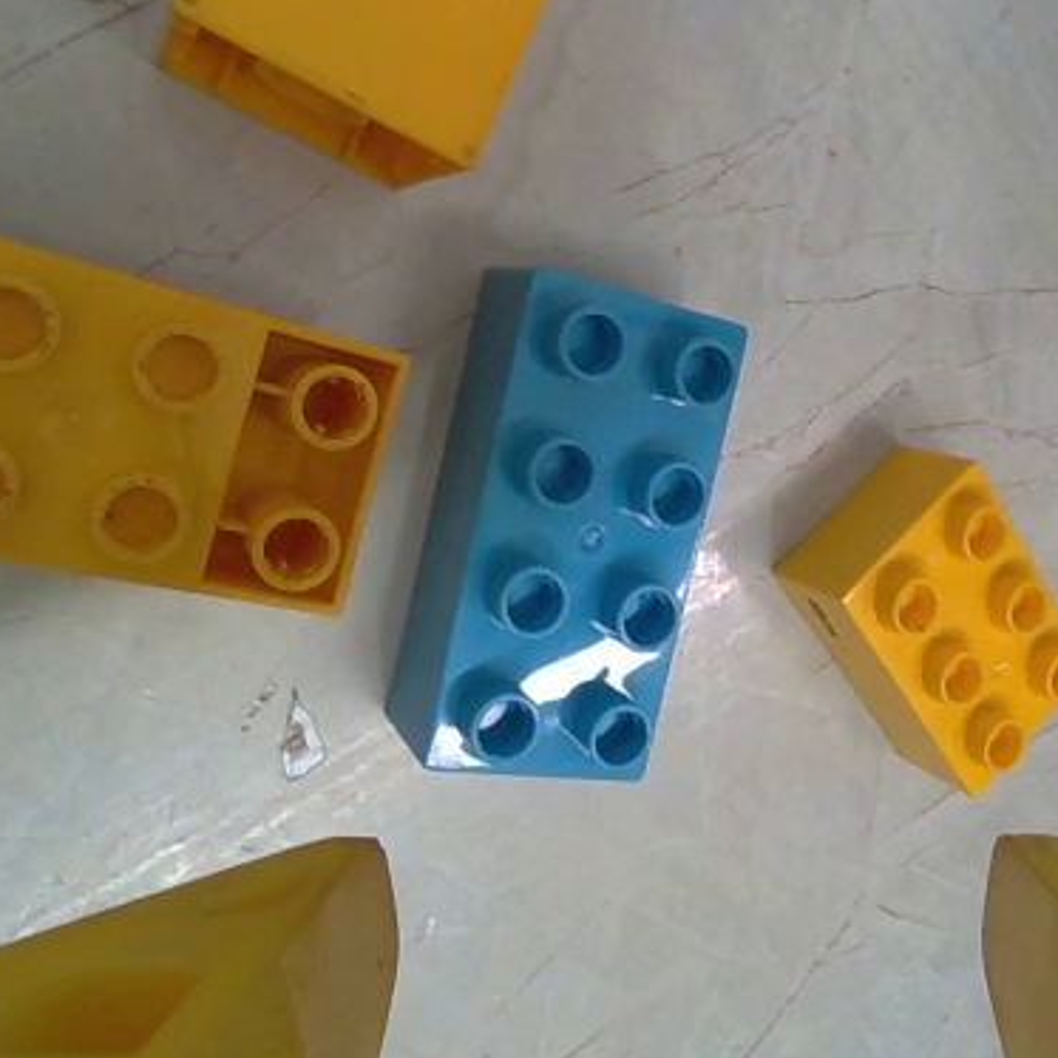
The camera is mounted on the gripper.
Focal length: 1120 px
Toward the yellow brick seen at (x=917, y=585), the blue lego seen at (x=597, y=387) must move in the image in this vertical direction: down.
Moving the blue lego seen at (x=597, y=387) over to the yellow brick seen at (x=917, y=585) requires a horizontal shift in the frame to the right.
